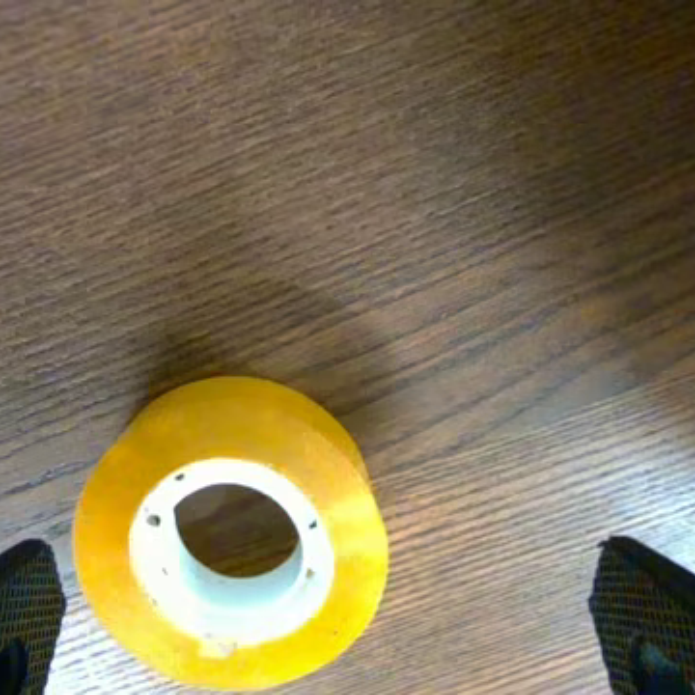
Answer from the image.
Say how far the tool tip is from the tape roll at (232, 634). Measure in meters.
That's about 0.030 meters.

